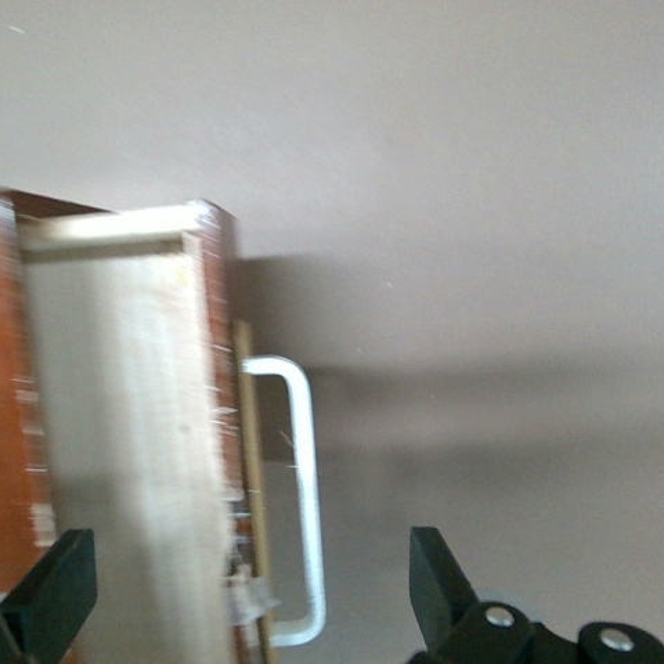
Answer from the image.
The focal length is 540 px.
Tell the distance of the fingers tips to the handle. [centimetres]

18.0

